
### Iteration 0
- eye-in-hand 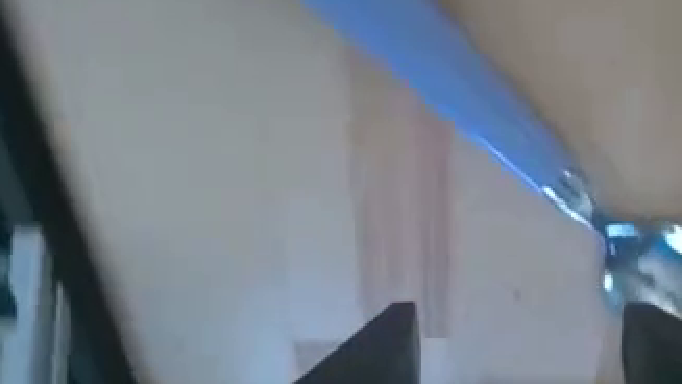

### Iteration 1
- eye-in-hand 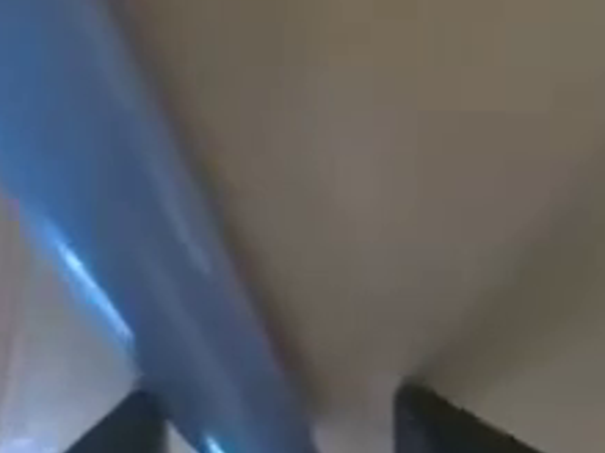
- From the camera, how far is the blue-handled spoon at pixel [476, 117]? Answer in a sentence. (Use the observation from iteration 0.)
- Looking through the camera, the blue-handled spoon at pixel [476, 117] is about 155 millimetres away.
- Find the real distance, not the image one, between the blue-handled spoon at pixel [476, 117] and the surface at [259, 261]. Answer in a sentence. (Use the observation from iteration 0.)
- The actual distance between the blue-handled spoon at pixel [476, 117] and the surface at [259, 261] is close to 71 millimetres.
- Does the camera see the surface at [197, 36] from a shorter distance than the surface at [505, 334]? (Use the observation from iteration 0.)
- Yes
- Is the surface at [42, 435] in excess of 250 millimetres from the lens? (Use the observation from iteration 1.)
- No
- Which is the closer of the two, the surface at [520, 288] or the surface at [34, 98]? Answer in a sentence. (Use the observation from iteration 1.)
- Comparing the surface at [520, 288] with the surface at [34, 98], the nearer to the camera is the surface at [34, 98].
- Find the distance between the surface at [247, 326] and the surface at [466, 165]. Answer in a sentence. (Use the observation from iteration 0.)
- The distance from the surface at [247, 326] to the surface at [466, 165] is 80 millimetres.
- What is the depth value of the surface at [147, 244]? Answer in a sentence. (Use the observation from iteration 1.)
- In camera coordinates, the surface at [147, 244] has a depth of 79 millimetres.
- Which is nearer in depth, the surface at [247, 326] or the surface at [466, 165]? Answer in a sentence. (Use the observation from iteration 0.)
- Weighing the surface at [247, 326] against the surface at [466, 165] for camera distance, the nearer is the surface at [466, 165].
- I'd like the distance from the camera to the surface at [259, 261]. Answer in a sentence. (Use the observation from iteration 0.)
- Seen from the camera, the surface at [259, 261] lies at a depth of 186 millimetres.
